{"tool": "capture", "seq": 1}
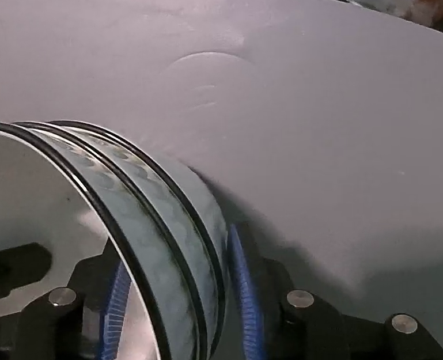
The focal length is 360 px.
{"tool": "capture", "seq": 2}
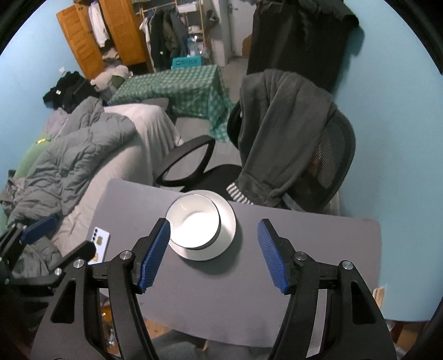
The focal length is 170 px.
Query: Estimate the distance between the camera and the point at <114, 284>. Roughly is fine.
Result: 6 cm
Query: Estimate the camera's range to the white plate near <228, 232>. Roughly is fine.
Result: 35 cm
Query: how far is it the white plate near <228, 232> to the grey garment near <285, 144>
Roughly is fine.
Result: 29 cm
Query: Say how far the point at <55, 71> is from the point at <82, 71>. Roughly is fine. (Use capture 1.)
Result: 2 cm
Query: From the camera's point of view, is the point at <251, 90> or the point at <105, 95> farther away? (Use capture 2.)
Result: the point at <105, 95>
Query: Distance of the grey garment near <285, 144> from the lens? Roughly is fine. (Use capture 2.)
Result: 45 cm
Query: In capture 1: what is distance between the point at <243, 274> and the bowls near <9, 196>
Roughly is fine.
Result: 10 cm
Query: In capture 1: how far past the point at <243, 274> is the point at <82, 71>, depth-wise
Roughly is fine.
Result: 8 cm
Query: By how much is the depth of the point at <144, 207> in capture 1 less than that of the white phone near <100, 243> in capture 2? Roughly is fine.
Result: 30 cm
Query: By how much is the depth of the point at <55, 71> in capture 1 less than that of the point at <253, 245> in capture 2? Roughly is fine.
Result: 20 cm
